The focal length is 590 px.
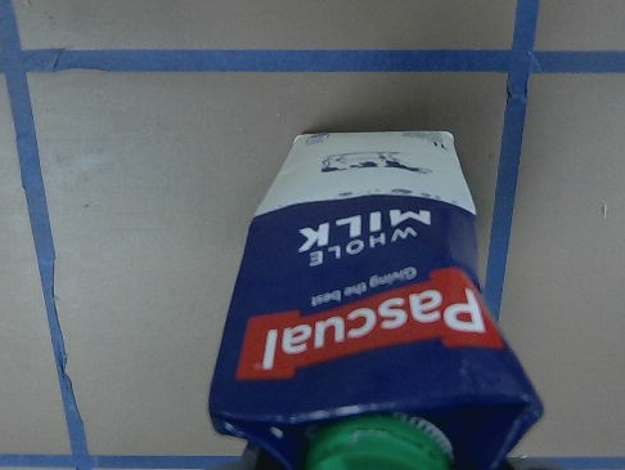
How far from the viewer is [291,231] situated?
183 millimetres

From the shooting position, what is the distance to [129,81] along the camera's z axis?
0.28 meters

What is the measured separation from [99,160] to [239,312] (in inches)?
7.01

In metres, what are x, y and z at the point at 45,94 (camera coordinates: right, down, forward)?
(-0.128, -0.067, 0.284)

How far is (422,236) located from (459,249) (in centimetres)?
1.1

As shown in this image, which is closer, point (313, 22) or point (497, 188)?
point (313, 22)

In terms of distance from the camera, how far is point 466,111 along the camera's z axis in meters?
0.28

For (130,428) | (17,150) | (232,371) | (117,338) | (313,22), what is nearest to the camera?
(232,371)

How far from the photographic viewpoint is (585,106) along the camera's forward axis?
0.28 meters

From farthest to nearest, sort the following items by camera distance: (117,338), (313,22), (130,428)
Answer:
(130,428), (117,338), (313,22)

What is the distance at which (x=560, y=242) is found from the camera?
0.31 m

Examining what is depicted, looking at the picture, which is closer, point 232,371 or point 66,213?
point 232,371

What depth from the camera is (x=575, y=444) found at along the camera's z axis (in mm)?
359

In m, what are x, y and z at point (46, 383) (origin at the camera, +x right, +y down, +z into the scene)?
(-0.154, 0.086, 0.351)

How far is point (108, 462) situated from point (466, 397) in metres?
0.32

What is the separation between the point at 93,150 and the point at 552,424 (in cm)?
30.0

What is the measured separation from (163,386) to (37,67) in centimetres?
18.6

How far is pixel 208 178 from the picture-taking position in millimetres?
299

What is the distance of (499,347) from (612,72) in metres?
0.20

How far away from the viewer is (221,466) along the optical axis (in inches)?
14.65

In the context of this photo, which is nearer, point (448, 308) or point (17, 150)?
point (448, 308)

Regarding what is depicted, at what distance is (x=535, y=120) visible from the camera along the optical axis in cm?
28.2

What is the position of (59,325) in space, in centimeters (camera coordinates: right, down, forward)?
(-14.0, 5.0, 33.6)
